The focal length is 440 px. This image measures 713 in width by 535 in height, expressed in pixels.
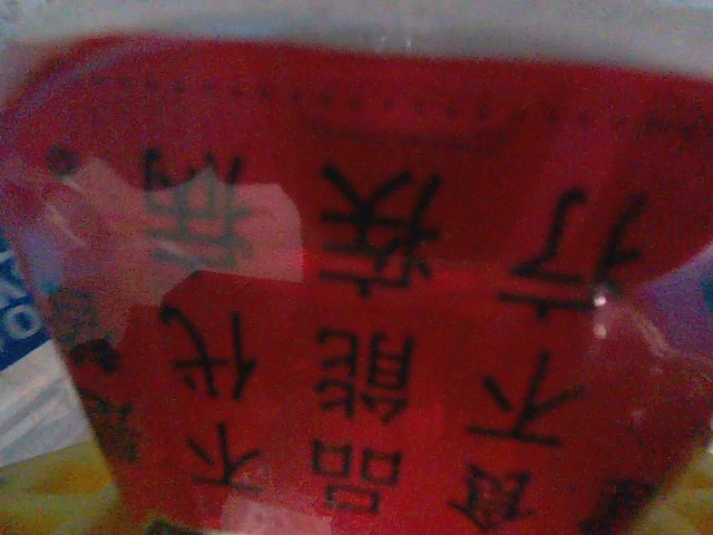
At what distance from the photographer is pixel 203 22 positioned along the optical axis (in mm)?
83

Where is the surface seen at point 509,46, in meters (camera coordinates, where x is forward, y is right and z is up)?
(0.076, 0.027, 0.040)

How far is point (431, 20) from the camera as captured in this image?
0.251ft

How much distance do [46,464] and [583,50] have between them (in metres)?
0.111

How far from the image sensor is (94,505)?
5.8 centimetres

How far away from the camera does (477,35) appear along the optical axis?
0.250ft

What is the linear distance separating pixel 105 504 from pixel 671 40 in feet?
0.366

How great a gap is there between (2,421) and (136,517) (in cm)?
12.8

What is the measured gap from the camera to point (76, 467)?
6.9 centimetres

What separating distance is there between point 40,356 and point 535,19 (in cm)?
15.5

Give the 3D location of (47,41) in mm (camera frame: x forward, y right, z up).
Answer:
(89, -64, 48)

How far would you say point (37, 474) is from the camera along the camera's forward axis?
6.5cm

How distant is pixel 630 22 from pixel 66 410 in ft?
0.585

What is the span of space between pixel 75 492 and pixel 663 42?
0.117m

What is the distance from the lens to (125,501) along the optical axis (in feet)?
0.195

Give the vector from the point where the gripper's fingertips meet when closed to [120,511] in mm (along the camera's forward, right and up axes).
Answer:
(-36, -33, 3)

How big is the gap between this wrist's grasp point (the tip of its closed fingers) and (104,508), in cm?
5.1

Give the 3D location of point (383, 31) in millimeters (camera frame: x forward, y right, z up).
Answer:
(79, 5, 44)

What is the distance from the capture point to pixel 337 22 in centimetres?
7.9

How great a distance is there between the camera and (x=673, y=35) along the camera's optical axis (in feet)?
0.235
